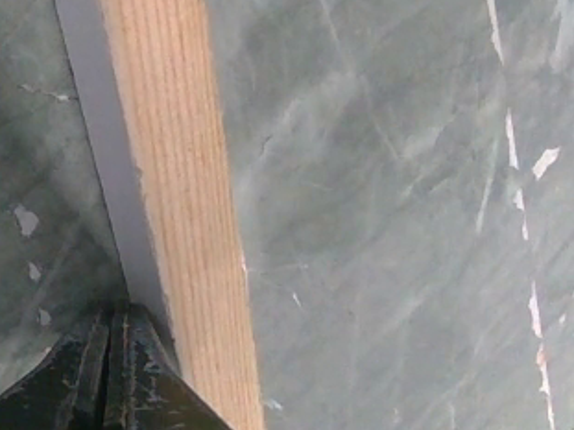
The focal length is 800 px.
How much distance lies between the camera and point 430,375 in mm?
220

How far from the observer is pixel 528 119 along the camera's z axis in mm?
193

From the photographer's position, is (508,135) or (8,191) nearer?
(8,191)

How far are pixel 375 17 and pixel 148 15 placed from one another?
5.0cm

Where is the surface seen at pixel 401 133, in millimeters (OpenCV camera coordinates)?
(23, -17, 171)

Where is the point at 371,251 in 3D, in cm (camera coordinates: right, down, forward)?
(1.8, 0.8, 18.3)

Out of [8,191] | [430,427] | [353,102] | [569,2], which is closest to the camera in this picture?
[8,191]

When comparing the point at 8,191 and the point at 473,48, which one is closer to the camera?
the point at 8,191

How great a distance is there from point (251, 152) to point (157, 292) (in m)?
0.032

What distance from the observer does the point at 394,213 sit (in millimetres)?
182

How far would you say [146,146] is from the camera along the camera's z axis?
0.424 feet

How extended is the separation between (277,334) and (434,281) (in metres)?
0.045

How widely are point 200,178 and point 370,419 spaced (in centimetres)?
10.2

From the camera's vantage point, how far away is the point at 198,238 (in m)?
0.146

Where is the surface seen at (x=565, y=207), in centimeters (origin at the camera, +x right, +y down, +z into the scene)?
(6.9, -0.2, 21.8)

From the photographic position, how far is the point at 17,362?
0.466 feet

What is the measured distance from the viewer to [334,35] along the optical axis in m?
0.150

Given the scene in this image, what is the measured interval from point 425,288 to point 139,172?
94mm

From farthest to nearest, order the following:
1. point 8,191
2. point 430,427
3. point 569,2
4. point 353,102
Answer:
1. point 430,427
2. point 569,2
3. point 353,102
4. point 8,191

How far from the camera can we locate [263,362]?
0.591ft

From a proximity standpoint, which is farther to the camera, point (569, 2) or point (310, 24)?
point (569, 2)

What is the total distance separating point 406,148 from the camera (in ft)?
0.572

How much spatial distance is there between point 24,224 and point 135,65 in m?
0.033
